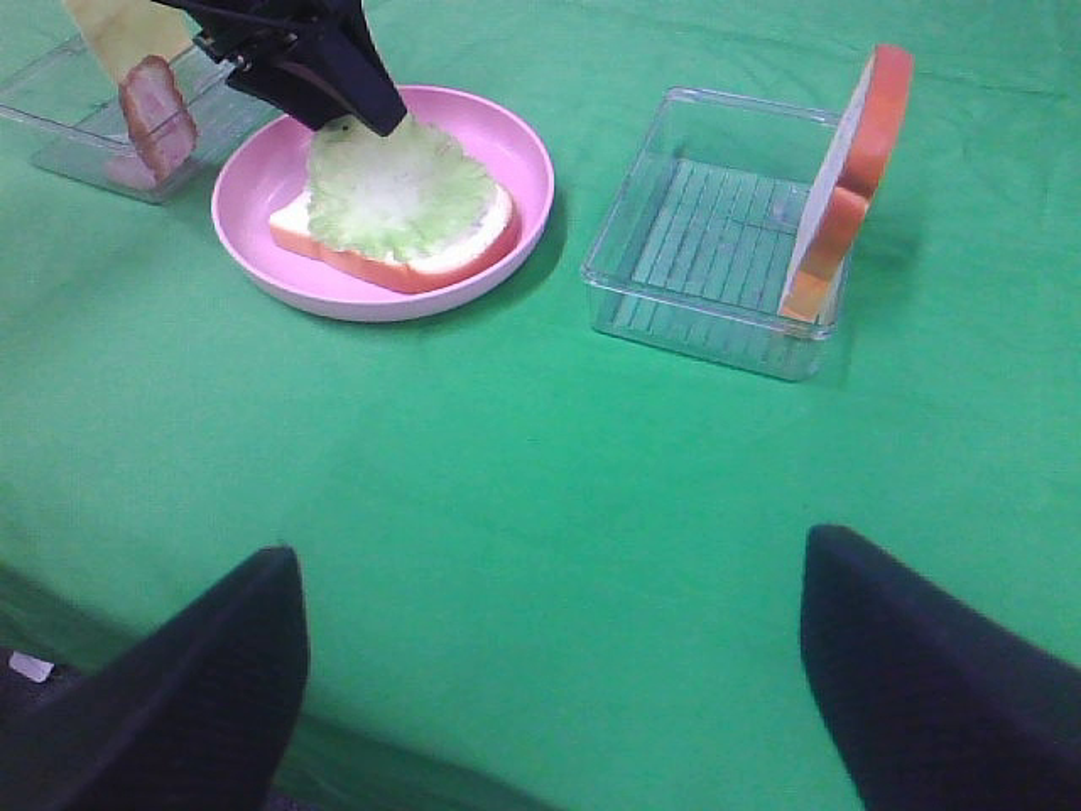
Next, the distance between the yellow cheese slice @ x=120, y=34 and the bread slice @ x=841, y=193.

0.497 meters.

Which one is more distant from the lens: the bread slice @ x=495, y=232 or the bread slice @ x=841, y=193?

The bread slice @ x=495, y=232.

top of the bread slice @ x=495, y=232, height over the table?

0.030 meters.

